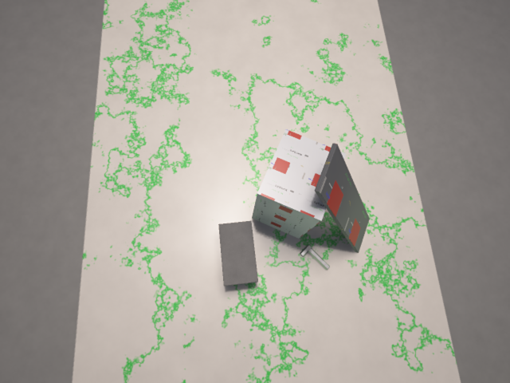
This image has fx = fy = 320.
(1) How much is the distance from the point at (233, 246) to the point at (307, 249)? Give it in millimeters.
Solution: 132
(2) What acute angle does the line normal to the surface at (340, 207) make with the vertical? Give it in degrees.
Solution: 58
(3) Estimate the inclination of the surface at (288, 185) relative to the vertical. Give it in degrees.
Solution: 90
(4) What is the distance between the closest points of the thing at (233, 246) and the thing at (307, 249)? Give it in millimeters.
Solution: 79
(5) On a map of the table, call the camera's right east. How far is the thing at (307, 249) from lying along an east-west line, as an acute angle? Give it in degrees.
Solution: 45
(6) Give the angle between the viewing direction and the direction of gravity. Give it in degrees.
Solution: 17
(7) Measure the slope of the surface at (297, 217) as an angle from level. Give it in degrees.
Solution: 90
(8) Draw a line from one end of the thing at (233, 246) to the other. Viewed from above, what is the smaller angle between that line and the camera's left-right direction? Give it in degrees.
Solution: 83
